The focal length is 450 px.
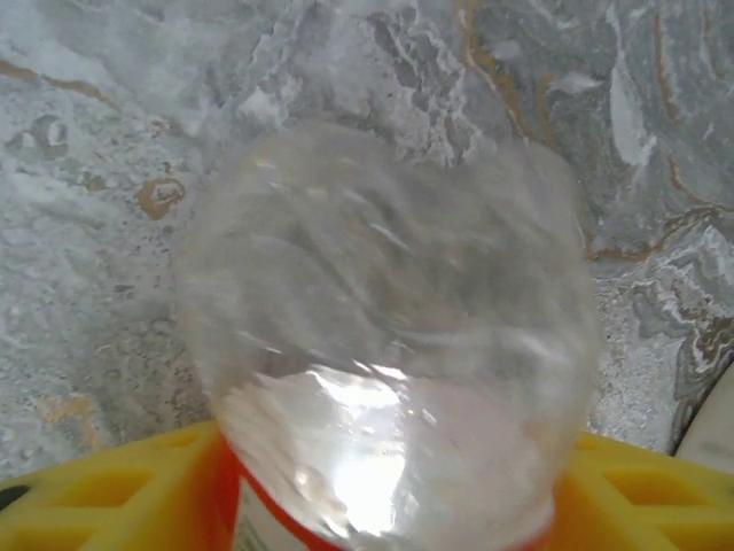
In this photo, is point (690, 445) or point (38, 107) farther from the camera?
point (690, 445)

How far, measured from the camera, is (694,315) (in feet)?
0.465

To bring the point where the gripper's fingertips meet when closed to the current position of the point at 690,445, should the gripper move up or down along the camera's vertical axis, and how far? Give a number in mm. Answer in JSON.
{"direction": "down", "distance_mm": 19}

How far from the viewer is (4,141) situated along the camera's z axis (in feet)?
0.260

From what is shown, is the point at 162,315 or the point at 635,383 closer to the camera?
the point at 162,315

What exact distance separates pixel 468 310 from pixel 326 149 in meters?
0.048

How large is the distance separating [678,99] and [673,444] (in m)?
0.108

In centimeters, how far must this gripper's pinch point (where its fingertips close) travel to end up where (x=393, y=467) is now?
2.8

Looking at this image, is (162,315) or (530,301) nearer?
(162,315)

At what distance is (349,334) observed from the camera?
85mm

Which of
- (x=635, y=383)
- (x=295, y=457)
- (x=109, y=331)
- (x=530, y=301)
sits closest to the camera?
(x=295, y=457)

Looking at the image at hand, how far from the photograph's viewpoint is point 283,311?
0.087 meters

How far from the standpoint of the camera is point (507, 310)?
107 mm

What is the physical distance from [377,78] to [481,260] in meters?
0.048

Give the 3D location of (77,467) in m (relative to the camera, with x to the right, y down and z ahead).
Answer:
(-0.046, 0.030, 0.069)

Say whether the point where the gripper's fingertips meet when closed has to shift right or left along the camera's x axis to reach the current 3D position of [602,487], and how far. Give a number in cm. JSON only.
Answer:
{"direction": "right", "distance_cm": 3.2}

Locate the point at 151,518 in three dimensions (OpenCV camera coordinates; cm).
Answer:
(-2.9, 3.2, 5.8)

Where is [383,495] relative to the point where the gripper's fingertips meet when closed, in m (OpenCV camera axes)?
(0.000, -0.003, -0.028)

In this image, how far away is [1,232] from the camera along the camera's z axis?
8.1cm

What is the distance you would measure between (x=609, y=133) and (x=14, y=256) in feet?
0.465

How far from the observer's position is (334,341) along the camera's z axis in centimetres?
8.3

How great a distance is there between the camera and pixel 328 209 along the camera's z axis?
96mm

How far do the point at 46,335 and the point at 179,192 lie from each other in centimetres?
3.7

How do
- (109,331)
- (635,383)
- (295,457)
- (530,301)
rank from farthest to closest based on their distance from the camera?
(635,383), (530,301), (109,331), (295,457)

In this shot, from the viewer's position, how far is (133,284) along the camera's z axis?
0.089 metres

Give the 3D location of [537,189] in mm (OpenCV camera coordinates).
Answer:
(42, -22, 115)
